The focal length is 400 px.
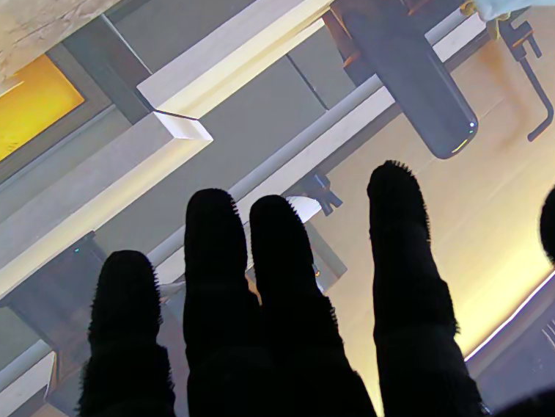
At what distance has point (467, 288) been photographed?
55.6 centimetres

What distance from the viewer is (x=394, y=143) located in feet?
1.712

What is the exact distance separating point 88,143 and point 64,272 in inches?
5.84

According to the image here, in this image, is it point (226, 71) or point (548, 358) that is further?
point (548, 358)

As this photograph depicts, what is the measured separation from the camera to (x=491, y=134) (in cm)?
54.4

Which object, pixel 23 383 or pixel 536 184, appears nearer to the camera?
pixel 23 383

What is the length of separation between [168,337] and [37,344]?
14.1 centimetres

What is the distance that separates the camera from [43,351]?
1.585 feet

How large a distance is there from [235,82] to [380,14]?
8.21 inches

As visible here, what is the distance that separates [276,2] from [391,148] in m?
0.232

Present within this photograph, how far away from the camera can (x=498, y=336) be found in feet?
1.873

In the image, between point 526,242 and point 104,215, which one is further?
point 526,242

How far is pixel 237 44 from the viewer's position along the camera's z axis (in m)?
0.490

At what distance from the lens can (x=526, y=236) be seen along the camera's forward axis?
0.566 m

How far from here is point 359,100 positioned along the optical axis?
51.1 centimetres

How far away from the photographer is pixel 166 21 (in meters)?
0.479

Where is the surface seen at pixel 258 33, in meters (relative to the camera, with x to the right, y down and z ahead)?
(-0.021, -0.213, 0.492)

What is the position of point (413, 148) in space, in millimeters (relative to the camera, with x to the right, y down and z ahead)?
(185, -81, 527)

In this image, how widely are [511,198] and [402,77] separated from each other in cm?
24.2

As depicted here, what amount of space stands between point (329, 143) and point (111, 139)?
258 millimetres

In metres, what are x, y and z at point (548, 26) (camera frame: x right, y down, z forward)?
(0.398, -0.268, 0.548)
